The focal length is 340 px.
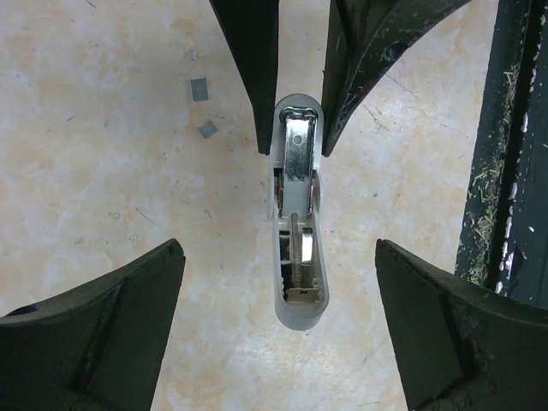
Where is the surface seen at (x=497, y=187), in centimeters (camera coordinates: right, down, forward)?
(21.3, -1.8, 32.2)

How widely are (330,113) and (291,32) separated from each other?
0.563 ft

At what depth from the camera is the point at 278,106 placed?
171 mm

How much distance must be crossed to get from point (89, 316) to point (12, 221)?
280 mm

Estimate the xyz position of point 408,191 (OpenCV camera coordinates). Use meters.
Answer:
(0.118, -0.013, 0.303)

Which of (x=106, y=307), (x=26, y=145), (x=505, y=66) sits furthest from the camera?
(x=505, y=66)

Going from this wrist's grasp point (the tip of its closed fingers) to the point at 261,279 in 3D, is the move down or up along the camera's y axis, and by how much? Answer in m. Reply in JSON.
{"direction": "down", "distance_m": 0.046}

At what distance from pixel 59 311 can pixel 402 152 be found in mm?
289

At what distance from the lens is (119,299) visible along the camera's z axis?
0.09 meters

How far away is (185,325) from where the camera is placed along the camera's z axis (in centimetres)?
29.5

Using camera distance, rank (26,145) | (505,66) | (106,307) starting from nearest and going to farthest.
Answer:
(106,307), (26,145), (505,66)

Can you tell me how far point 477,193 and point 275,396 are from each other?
271 millimetres

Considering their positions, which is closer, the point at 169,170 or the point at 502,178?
the point at 169,170

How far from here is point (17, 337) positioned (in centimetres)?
5.6

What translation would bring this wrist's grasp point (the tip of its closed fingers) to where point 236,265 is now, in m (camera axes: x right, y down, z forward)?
(-0.038, 0.034, 0.147)

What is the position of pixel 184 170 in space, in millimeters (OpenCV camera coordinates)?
(-82, -31, 292)

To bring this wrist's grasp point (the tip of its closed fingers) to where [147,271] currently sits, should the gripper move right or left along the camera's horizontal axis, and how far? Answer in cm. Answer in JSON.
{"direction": "left", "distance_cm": 4.4}

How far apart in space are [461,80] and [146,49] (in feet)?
0.93

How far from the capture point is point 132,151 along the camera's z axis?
0.950 feet

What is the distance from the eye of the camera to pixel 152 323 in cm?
11.3

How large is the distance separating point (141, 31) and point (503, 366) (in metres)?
0.33

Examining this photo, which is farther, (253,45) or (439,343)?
(253,45)

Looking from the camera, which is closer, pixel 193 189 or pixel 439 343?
pixel 439 343

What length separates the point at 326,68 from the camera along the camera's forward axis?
172 mm

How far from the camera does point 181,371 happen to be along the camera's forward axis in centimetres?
29.6

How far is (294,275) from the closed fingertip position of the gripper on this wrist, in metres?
0.02

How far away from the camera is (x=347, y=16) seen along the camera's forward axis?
13.6 cm
